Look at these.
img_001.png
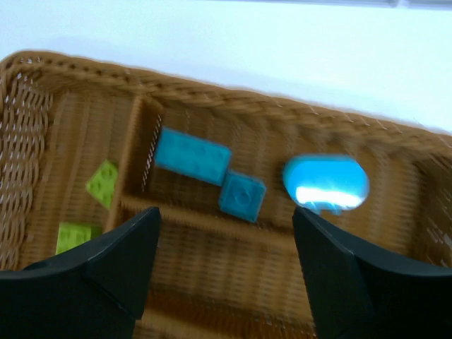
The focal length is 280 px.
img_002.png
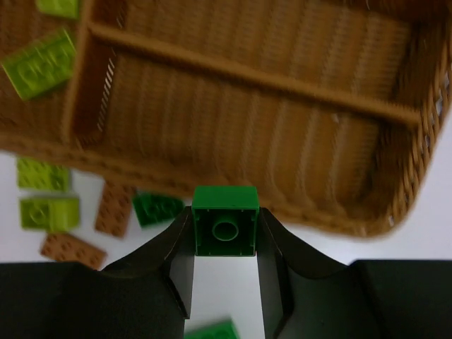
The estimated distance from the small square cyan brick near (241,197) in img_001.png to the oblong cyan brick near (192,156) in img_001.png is 2 inches.
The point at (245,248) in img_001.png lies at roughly 10 inches from the camera.
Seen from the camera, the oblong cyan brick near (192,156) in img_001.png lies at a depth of 10 inches.
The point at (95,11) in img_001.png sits 11 inches from the camera.
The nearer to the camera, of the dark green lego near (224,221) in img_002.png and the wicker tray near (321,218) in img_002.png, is the dark green lego.
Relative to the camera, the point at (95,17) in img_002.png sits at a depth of 8 inches.
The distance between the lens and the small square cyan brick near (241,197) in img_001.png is 9 inches.
